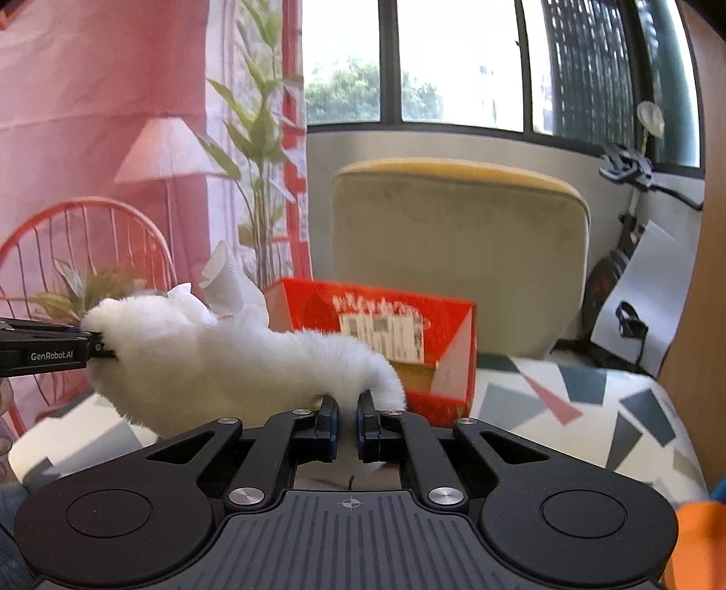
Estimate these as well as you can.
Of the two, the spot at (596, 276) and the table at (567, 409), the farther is the spot at (596, 276).
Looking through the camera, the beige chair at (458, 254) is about 47.7 cm away.
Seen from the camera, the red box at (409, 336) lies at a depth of 49.9 cm.
